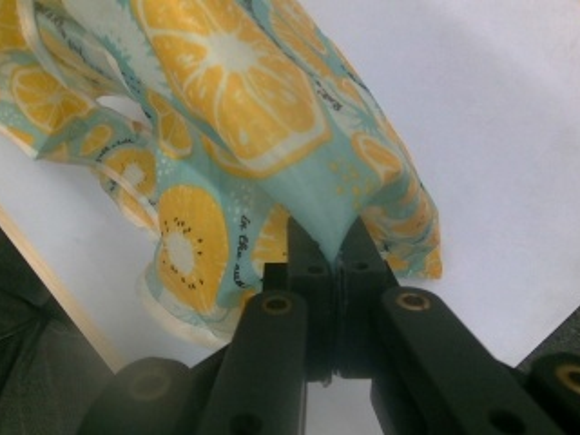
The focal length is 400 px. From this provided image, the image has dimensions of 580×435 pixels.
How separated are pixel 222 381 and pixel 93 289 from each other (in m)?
0.344

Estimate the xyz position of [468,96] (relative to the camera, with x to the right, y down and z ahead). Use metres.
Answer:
(0.152, -0.103, 0.336)

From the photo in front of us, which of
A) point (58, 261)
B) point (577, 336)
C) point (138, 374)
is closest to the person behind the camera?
point (138, 374)

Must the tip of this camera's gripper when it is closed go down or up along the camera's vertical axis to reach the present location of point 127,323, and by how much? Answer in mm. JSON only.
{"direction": "down", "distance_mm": 87}

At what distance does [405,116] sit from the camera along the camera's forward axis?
0.340m

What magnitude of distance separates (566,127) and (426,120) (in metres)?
0.113

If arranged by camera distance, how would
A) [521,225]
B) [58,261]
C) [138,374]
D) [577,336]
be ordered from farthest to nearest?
[577,336] > [58,261] > [521,225] > [138,374]

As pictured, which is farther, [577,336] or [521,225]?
[577,336]

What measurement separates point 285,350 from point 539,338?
332mm

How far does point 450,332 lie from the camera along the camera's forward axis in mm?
63

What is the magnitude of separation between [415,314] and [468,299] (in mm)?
288

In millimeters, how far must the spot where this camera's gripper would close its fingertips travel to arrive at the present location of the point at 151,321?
277

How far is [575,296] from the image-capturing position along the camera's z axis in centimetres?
31.5

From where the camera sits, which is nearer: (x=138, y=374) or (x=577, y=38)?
(x=138, y=374)

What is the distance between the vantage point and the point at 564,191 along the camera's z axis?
322mm

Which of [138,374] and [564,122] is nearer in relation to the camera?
[138,374]

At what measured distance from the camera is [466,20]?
0.342m

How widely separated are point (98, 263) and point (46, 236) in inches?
2.32

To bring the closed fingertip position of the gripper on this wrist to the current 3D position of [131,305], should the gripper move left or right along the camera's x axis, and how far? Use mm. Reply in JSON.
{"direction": "left", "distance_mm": 148}

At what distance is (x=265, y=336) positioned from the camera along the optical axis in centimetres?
6.4

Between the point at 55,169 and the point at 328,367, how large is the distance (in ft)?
1.216

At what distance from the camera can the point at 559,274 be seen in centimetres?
31.7

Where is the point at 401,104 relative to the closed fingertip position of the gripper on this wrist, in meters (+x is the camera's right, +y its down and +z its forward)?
(0.089, -0.105, 0.229)

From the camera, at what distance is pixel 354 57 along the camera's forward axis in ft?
1.144

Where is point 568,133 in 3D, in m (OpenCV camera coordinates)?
(0.230, -0.070, 0.326)

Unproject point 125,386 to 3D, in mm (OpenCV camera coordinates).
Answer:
(-23, 24, 55)

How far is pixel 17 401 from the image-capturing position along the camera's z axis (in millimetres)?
442
